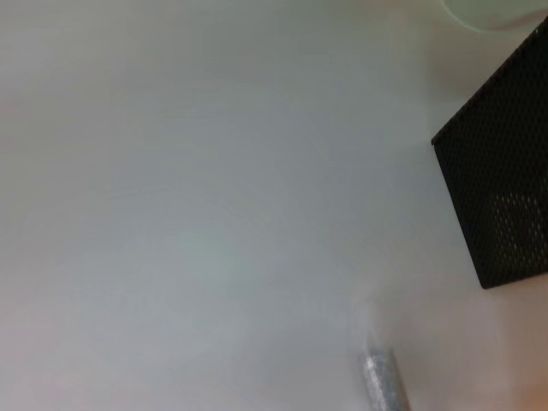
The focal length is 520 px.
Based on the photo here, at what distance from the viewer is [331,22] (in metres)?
0.252

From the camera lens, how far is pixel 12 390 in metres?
0.190

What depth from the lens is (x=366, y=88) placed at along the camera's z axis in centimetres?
24.3

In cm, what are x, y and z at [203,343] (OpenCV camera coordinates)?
(-3.0, 5.3, 20.2)

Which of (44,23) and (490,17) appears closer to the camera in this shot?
(44,23)

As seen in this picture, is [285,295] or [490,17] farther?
[490,17]

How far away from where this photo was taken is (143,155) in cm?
22.1

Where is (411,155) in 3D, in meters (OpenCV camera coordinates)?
(0.060, -0.023, 0.236)

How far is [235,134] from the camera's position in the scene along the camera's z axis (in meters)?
0.229

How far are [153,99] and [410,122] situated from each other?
11.7cm

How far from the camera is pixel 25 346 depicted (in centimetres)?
19.5

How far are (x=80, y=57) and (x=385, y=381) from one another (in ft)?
0.613

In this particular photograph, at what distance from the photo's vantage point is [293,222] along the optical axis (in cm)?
22.0

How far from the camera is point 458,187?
22.3 cm

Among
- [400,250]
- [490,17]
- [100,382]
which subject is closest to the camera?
[100,382]

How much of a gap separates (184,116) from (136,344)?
98 mm

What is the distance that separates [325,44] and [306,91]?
2.7 cm
